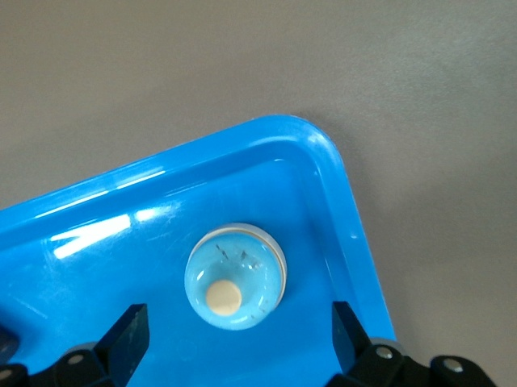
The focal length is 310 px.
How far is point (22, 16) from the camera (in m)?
0.213
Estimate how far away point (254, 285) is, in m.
0.176
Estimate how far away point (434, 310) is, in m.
0.203
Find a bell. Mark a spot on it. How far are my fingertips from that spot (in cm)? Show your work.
Where the fingertips would meet: pixel (239, 308), depth ≈ 16.4 cm
Bell: pixel (235, 276), depth ≈ 17.4 cm
Forward = object depth - fingertip depth = 17.4 - 16.4 = 1.0 cm
Right of the fingertips ≈ -0.3 cm
Down from the fingertips ≈ -1.4 cm
Straight-line distance = √(forward² + right² + down²) = √(1.0² + (-0.3)² + (-1.4)²) = 1.7 cm
